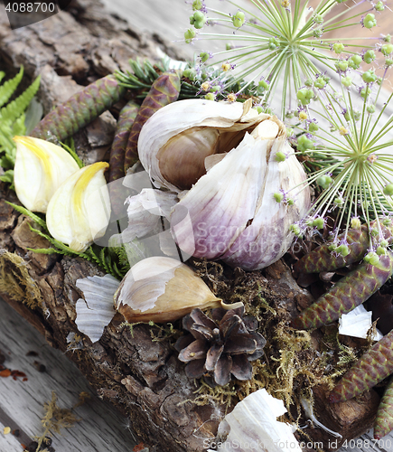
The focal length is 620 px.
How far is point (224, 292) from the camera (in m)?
0.214
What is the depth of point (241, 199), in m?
0.195
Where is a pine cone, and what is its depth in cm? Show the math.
Location: (219, 345)
Endpoints: (175, 348), (266, 342)
Size in the image = √((266 - 175)² + (348 - 342)²) = 91 px
Physical size ≈ 2.9 cm
Depth = focal length × physical size / size in the image = 620 × 2.9 / 91 = 19.8 cm
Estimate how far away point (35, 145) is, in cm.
23.1
